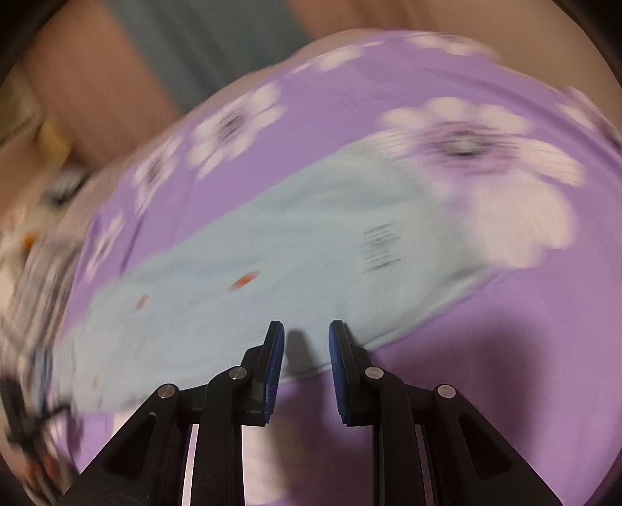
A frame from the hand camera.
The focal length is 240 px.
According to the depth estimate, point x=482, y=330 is 8.4 cm from the camera.
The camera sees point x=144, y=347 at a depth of 17.4 cm.
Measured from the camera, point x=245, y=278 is 16.5 cm away.
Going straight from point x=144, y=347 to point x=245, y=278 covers 12.8 cm.
